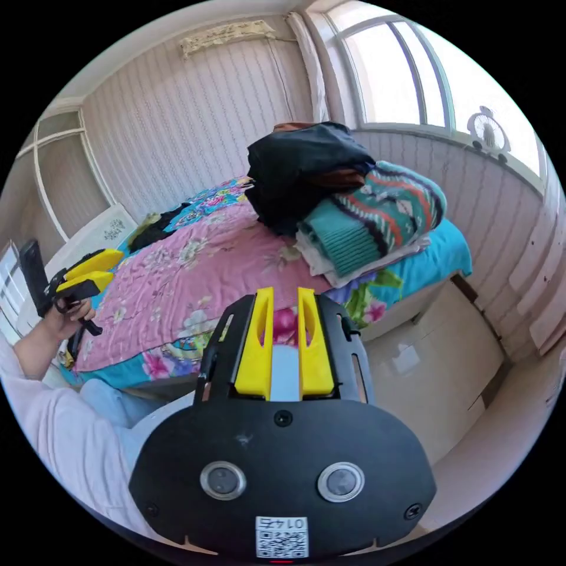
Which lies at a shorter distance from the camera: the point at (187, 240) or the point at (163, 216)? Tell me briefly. The point at (187, 240).
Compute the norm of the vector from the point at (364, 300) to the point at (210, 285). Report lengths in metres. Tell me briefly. roughly 0.433 m
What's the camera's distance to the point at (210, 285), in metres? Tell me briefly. I'd estimate 0.477 m.
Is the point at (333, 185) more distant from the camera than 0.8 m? No.
